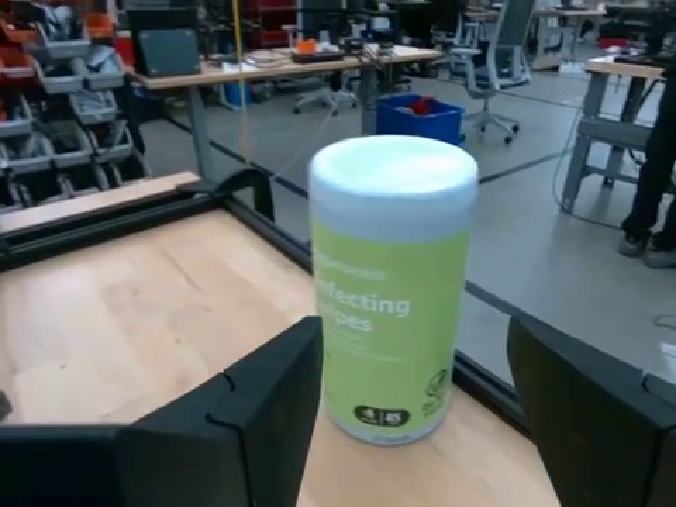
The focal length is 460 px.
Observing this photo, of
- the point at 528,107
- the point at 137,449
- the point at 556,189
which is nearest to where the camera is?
the point at 137,449

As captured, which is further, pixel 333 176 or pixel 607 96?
pixel 607 96

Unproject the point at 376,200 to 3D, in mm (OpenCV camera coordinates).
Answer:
(21, -28, 243)

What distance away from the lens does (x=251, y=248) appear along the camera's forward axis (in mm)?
610

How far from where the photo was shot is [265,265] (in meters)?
0.571

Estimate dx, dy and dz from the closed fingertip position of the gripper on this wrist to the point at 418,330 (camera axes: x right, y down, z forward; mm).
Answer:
(33, 30, 178)

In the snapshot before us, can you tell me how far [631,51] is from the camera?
6.971ft

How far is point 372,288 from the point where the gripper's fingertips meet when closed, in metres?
0.162

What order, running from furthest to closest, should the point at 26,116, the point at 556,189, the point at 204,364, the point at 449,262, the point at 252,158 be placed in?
1. the point at 252,158
2. the point at 556,189
3. the point at 26,116
4. the point at 204,364
5. the point at 449,262

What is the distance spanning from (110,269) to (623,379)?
60.1cm

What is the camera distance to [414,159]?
27.8 centimetres

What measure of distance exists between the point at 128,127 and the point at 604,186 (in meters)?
2.715

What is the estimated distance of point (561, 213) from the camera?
8.163 ft

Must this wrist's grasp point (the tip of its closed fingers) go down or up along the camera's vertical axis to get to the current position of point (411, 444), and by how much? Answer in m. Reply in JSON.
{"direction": "down", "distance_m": 0.128}

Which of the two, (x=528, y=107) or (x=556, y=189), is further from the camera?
(x=528, y=107)

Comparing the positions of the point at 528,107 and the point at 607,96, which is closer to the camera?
the point at 607,96

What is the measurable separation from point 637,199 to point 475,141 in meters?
1.792

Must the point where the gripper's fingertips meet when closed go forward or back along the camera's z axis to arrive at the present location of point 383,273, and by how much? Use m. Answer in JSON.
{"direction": "forward", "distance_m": 0.155}

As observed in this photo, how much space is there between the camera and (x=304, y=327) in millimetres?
98

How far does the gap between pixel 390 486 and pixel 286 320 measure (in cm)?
20.8

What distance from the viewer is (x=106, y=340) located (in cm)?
46.4

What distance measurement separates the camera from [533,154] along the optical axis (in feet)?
10.830

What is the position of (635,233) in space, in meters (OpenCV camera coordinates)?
(1.387, -0.096, 2.007)

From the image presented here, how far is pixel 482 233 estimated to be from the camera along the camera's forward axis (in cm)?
232.0

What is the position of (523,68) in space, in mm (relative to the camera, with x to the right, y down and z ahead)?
(1430, -1430, 3398)

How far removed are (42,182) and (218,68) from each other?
92.7 cm

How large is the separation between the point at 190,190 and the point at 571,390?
0.715 meters
